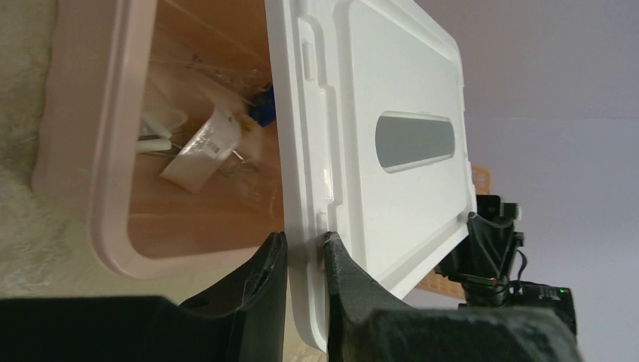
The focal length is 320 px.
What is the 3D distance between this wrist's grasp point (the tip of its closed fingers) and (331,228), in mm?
13

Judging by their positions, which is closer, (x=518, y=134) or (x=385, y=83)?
(x=385, y=83)

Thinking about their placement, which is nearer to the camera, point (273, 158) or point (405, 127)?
point (405, 127)

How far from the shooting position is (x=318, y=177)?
0.143 meters

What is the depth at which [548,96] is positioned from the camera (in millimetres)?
705

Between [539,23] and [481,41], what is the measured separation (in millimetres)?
88

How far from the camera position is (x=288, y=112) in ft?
0.420

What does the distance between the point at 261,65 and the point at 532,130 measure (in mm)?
783

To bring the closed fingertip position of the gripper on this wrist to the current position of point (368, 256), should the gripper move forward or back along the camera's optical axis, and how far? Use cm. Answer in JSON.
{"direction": "forward", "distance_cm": 3.7}

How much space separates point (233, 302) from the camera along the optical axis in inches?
2.79

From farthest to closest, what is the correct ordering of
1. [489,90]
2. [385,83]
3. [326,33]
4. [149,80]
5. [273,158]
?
[489,90]
[273,158]
[149,80]
[385,83]
[326,33]

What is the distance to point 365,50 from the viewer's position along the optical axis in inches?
6.98

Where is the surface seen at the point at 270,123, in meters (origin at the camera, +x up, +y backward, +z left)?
(0.076, -0.408, 0.068)

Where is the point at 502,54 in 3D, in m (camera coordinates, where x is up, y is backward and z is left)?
(0.234, -0.581, -0.323)

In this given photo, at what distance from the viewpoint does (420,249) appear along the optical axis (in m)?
0.254

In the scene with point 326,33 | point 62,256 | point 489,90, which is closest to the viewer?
point 326,33

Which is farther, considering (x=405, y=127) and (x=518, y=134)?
(x=518, y=134)

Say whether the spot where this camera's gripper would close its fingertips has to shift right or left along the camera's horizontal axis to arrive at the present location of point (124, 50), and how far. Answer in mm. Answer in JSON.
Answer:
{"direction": "left", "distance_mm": 80}

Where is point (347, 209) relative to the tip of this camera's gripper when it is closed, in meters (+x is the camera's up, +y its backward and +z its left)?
(0.012, -0.016, -0.020)

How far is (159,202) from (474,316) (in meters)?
0.334

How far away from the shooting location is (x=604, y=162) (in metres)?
0.764

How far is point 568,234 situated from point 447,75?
69.8cm

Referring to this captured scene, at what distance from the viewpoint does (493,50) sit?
0.575m

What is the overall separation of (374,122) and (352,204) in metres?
0.052

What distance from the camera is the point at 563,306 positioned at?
1.232ft

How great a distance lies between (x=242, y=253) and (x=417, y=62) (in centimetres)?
19.1

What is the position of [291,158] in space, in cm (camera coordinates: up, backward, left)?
(1.0, -13.2, 1.3)
